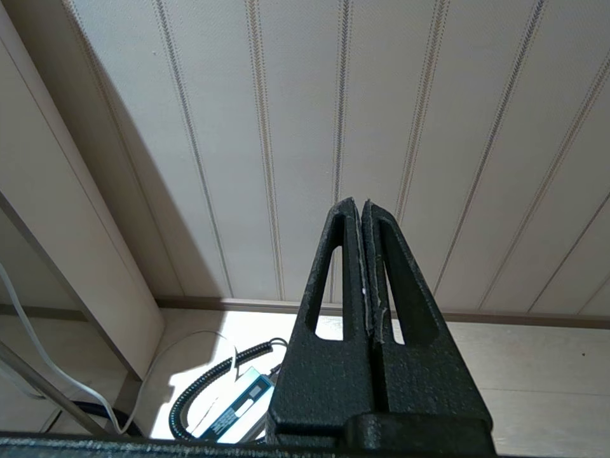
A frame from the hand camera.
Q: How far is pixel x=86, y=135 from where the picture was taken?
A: 728 millimeters
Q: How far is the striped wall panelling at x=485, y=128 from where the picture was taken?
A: 628 millimeters
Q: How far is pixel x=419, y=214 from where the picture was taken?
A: 790 millimeters
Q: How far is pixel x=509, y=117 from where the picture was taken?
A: 609 millimeters
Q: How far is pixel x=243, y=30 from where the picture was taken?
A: 558 millimeters
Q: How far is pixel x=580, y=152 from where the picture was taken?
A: 643 millimeters
